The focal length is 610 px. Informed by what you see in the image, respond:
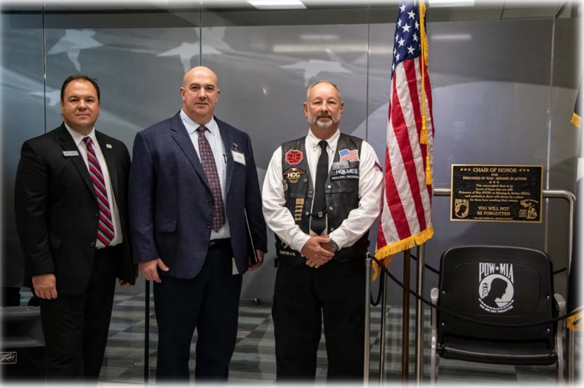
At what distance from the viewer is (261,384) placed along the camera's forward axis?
3.72m

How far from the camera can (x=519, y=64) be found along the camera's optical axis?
3914 mm

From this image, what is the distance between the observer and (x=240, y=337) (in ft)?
14.1

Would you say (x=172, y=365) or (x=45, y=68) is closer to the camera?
(x=172, y=365)

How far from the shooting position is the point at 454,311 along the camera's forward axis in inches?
125

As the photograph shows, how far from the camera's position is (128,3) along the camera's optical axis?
436 cm

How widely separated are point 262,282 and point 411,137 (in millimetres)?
1680

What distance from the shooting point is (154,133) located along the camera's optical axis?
3.20 m

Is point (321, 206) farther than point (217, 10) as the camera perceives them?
No

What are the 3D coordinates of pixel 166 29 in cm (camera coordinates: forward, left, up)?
(432, 89, 117)

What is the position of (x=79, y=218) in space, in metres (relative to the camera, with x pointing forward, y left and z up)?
(3.05, 1.07, -0.12)

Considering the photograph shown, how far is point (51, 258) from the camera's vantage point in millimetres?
3000

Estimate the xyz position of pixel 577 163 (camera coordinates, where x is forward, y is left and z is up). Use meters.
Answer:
(3.83, -1.80, 0.19)

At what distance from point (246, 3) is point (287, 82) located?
0.62m

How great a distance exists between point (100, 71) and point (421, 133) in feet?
8.11

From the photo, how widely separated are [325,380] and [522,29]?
8.42 feet

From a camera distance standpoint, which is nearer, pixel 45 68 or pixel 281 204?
pixel 281 204

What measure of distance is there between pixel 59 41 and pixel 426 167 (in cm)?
288

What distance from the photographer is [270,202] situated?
3152 mm

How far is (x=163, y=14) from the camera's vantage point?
14.2 feet

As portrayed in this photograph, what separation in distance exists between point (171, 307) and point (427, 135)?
5.30 ft
